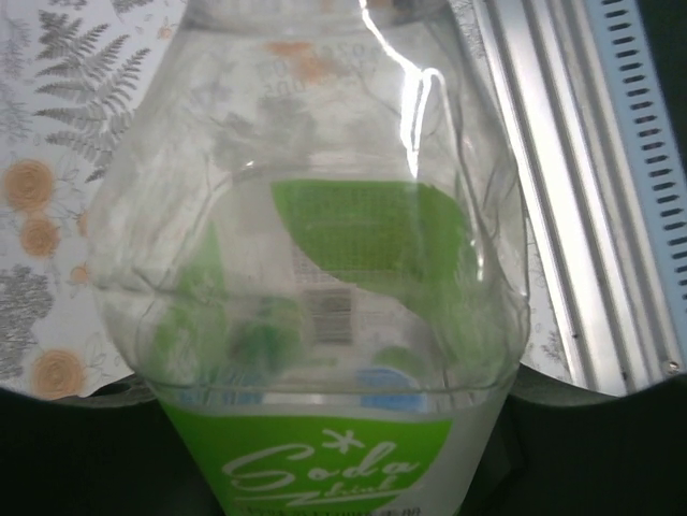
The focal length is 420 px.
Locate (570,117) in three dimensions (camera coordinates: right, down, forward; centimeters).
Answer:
(18.4, -11.2, 33.2)

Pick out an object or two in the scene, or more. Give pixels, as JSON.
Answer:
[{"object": "green bottle", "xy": [323, 321]}]

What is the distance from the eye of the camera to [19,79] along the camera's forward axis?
1.061 feet

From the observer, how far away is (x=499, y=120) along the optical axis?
33.0 centimetres

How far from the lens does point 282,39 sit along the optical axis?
0.331 meters

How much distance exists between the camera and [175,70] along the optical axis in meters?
0.327

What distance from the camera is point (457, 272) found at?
31.1cm

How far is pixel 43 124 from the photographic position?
322mm

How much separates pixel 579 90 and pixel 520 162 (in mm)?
77

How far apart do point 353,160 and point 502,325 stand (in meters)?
0.167

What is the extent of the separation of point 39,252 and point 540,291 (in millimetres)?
386

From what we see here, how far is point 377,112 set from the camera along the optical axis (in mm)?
325

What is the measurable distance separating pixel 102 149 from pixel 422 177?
24.7 cm

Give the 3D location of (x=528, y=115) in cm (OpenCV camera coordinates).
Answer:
(15.0, -11.4, 33.1)

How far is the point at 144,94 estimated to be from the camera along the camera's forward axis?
0.325 m

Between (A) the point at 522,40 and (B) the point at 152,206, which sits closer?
(B) the point at 152,206

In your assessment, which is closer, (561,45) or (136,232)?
(136,232)
